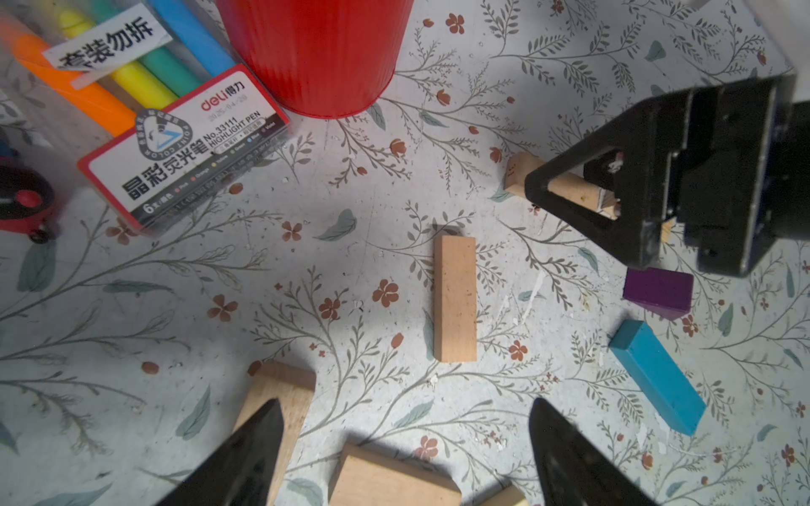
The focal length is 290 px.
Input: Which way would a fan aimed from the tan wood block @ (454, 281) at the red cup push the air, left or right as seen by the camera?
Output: left
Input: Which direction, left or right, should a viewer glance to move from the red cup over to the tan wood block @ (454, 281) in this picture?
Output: right
